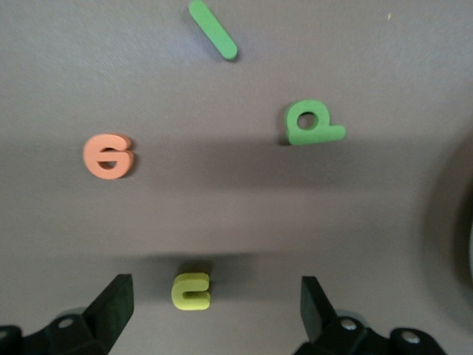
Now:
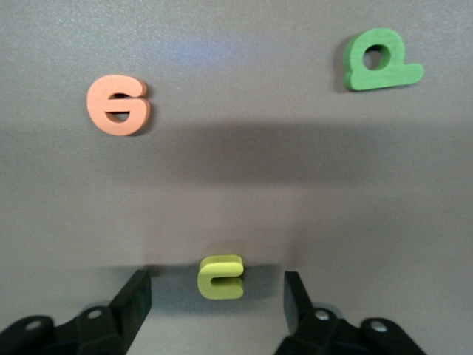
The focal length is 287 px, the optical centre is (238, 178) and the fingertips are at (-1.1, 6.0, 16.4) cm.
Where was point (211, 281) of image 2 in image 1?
[183, 294]
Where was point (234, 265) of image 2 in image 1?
[202, 282]
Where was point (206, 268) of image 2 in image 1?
[178, 284]
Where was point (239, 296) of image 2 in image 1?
[206, 307]
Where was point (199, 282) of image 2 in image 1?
[173, 294]
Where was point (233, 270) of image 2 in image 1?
[201, 286]
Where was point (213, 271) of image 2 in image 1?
[185, 286]
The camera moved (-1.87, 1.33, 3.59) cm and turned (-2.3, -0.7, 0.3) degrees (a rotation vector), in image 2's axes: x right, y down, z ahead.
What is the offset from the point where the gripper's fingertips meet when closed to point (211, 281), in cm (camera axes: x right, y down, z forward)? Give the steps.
Same point in image 1: (183, 294)
Lens distortion: small
Corrected for the turn = (183, 294) rotated by (2.3, 0.7, -0.3) degrees = (188, 281)
Parallax in x = 188 − 211 = -23 px
Pixels from centre = 188 − 238 = -50 px
Depth = (focal length × move right − pixels from centre × move ahead) ÷ parallax = (287 × (-1.87) − (-50) × 3.59) ÷ (-23) = (-536.69 − (-179.5)) ÷ (-23) = -357.19 ÷ (-23) = 15.5 cm
Right of the camera = (x − centre x) × depth ÷ focal length = (211 − 238) × 15.5 ÷ 287 = -1.5 cm
Down from the camera = (y − centre y) × depth ÷ focal length = (281 − 178) × 15.5 ÷ 287 = 5.6 cm
Offset = (right, down, depth) − fingertips = (-1.5, 5.6, 15.5) − (-1.1, 6.0, 16.4) = (-0.4, -0.4, -0.9) cm
Would closing now pinch that exact spot? yes
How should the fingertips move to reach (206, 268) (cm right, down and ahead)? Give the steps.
Same point in image 1: (178, 284)
Lens distortion: small
Corrected for the turn = (178, 284) rotated by (2.3, 0.7, -0.3) degrees = (183, 271)
Parallax in x = 183 − 206 = -23 px
Pixels from centre = 183 − 238 = -55 px
Depth = (focal length × move right − pixels from centre × move ahead) ÷ parallax = (287 × (-1.87) − (-55) × 3.59) ÷ (-23) = (-536.69 − (-197.45)) ÷ (-23) = -339.24 ÷ (-23) = 14.7 cm
Right of the camera = (x − centre x) × depth ÷ focal length = (206 − 238) × 14.7 ÷ 287 = -1.6 cm
Down from the camera = (y − centre y) × depth ÷ focal length = (268 − 178) × 14.7 ÷ 287 = 4.6 cm
Offset = (right, down, depth) − fingertips = (-1.6, 4.6, 14.7) − (-1.1, 6.0, 16.4) = (-0.5, -1.4, -1.7) cm
Would closing now pinch that exact spot? maybe
